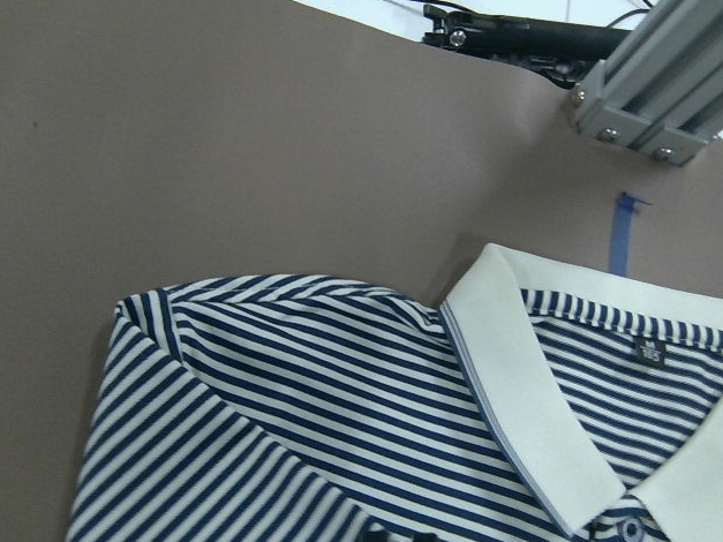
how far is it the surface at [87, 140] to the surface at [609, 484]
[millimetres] 265mm
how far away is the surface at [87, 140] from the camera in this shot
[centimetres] 23.6cm
